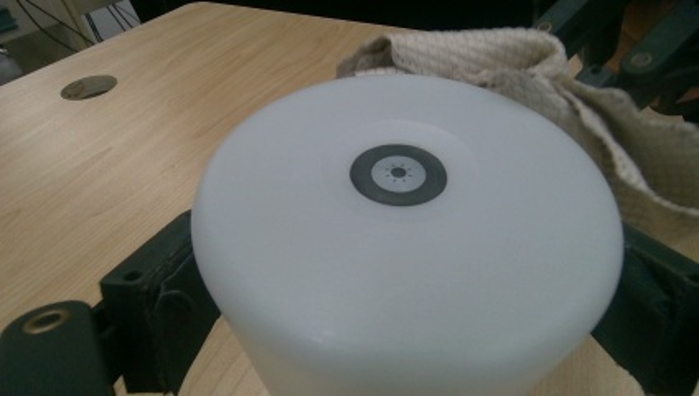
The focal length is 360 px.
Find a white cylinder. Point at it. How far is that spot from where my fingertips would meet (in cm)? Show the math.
Where the fingertips would meet: at (380, 221), depth ≈ 11.4 cm
White cylinder: at (403, 240), depth ≈ 5.7 cm
Ahead = object depth - fingertip depth = 5.7 - 11.4 = -5.7 cm
Right of the fingertips ≈ -0.1 cm
Down from the fingertips ≈ -0.1 cm
Distance = √(ahead² + right² + down²) = √((-5.7)² + (-0.1)² + (-0.1)²) = 5.7 cm
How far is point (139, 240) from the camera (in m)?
0.214
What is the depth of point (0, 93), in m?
0.343
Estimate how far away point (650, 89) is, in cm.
10.5
